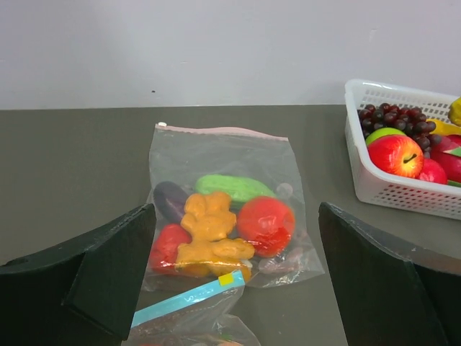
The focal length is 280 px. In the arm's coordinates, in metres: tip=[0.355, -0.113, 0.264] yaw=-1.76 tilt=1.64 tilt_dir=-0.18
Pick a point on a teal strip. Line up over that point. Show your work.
Teal strip: pixel (207, 291)
Spot straight below the gripper: (211, 337)
Offset right in the picture: about -0.011 m
Offset up in the picture: about 0.023 m
Picture right, in the arm's axes = (cos(yaw), sin(yaw)) = (cos(-1.76), sin(-1.76)) = (-0.188, -0.982)
Picture up, in the arm's axes = (-sin(yaw), cos(yaw)) = (0.982, -0.188)
Move = offset right * picture right + offset up * picture up = -0.011 * (-0.188, -0.982) + 0.023 * (0.982, -0.188) = (0.025, 0.006) m
New position = tip + move = (0.355, -0.113) + (0.025, 0.006) = (0.380, -0.107) m
Distance to move = sqrt(0.025^2 + 0.006^2) = 0.026 m
Already lined up (within 0.02 m)? 0.026 >= 0.02, so no
